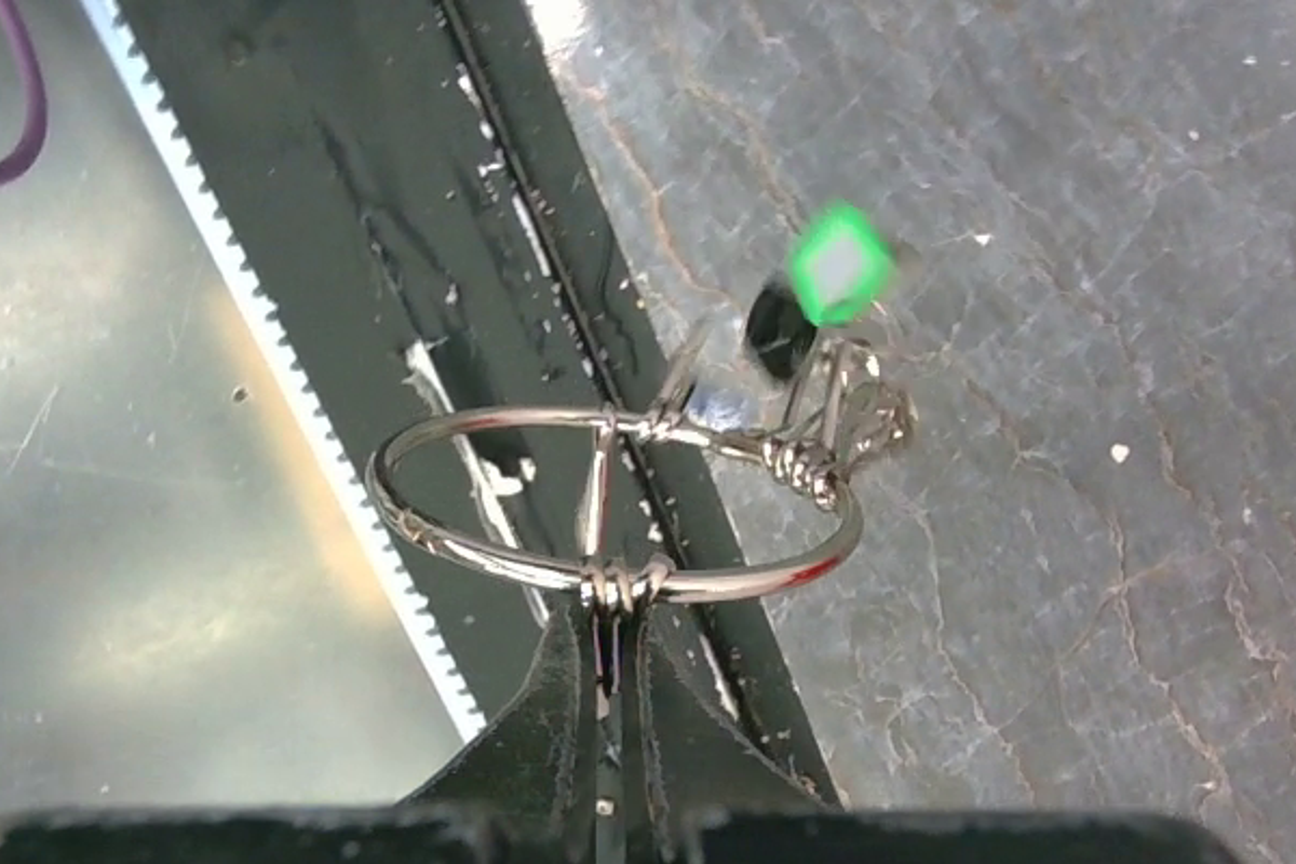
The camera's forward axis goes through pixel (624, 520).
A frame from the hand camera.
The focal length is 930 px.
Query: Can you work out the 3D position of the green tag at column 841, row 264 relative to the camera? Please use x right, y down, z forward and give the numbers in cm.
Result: (8.0, -9.5, 34.4)
